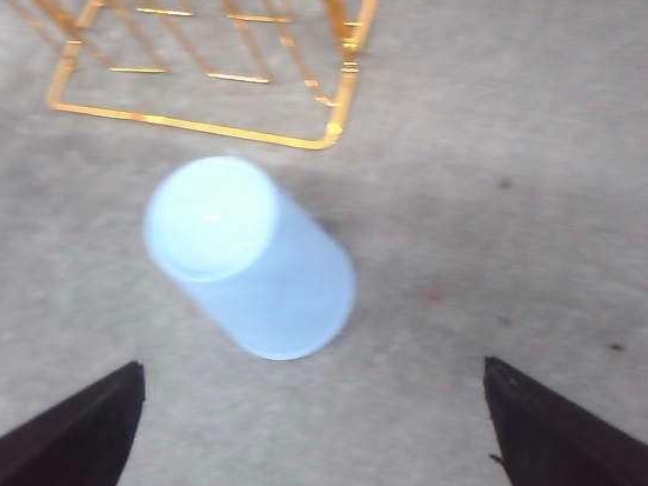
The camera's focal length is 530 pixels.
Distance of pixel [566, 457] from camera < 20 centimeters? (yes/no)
Yes

